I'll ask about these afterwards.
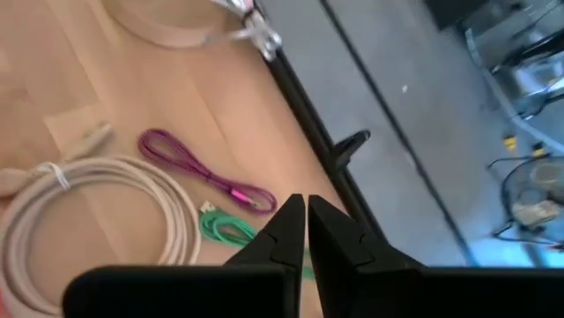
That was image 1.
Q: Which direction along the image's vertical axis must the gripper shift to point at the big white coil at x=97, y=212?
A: In the camera picture, the vertical way to aim at the big white coil at x=97, y=212 is down.
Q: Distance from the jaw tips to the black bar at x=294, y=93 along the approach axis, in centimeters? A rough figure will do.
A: Counting only the direction the gripper points, the black bar at x=294, y=93 is ahead of the jaw tips by 27cm.
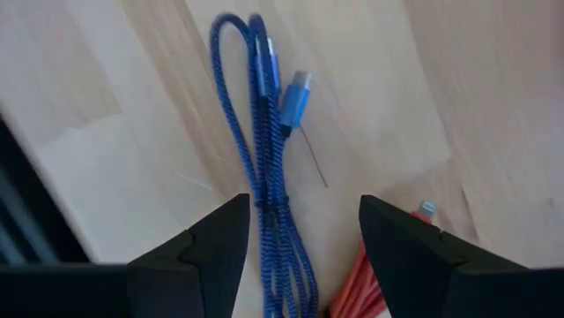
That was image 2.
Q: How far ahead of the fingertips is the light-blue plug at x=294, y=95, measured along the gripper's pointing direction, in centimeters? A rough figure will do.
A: The gripper's remaining advance to be level with the light-blue plug at x=294, y=95 is 3cm.
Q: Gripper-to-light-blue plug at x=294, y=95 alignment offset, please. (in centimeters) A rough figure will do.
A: You point straight at the light-blue plug at x=294, y=95 after moving 0cm left and 4cm up.
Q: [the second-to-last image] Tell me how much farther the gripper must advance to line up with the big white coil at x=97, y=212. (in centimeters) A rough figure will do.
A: The approach depth from the fingertips to the big white coil at x=97, y=212 is about 12cm.
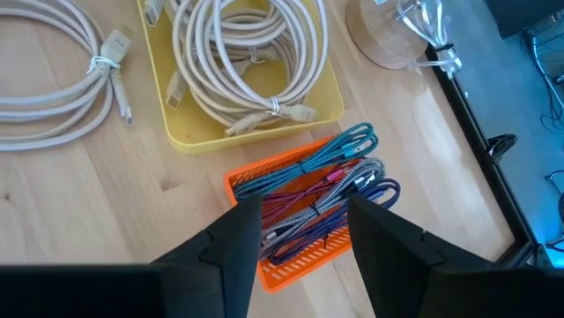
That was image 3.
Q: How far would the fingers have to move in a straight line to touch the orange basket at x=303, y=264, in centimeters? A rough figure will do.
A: Straight-line range from the fingertips to the orange basket at x=303, y=264: 19cm.
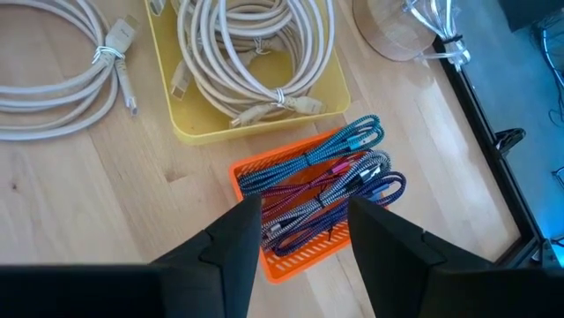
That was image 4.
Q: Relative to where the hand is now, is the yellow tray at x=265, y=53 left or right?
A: In this image, the yellow tray at x=265, y=53 sits on the gripper's left.
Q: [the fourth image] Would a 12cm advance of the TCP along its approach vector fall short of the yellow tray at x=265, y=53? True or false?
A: true
